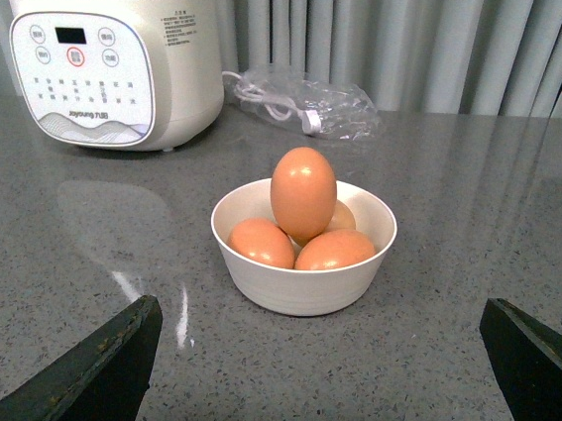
The Euclidean distance from the gripper fingertips to the egg at (256, 239) is 14 cm.
The bowl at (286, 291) has a depth from the camera of 22 cm.
The end effector points straight at the big white plastic appliance after shifting 17 cm to the left and 2 cm up.
The gripper's remaining advance to be level with the big white plastic appliance is 33 cm.
